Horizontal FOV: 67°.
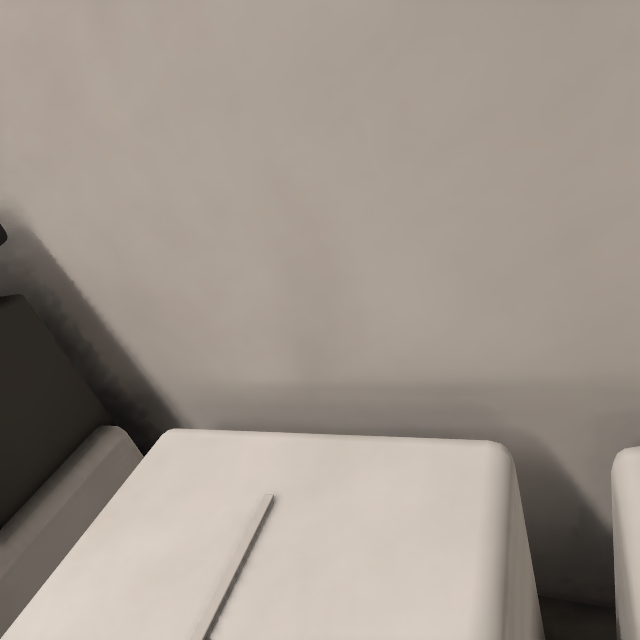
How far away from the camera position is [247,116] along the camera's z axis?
552 mm

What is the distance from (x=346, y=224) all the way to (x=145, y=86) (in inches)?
11.48

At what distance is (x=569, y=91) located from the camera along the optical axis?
43.3 centimetres

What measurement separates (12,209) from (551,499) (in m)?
0.97

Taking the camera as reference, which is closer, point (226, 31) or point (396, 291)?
point (226, 31)

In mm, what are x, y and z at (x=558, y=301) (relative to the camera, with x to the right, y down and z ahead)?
(274, -21, 550)

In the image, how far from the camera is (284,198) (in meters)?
0.60

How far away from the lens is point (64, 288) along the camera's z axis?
0.85m

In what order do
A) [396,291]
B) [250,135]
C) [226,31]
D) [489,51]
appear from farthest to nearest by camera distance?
[396,291] → [250,135] → [226,31] → [489,51]

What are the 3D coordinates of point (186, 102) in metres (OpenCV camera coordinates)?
(-0.158, -0.258, 0.568)

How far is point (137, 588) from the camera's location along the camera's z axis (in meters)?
0.57

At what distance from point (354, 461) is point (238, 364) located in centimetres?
27.7

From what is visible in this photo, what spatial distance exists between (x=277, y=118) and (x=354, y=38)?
0.12m

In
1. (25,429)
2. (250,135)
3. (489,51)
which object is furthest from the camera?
(25,429)

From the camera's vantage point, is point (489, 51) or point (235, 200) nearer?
point (489, 51)

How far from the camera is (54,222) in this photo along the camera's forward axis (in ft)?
2.50

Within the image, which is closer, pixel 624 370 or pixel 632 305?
pixel 632 305

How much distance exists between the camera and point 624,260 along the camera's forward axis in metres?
0.50

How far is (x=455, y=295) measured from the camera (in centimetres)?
59.1

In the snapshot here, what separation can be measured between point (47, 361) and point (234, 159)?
516 mm

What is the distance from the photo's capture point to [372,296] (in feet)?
2.08

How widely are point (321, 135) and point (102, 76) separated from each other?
11.34 inches

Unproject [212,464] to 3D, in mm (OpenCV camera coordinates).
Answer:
(-160, 215, 714)
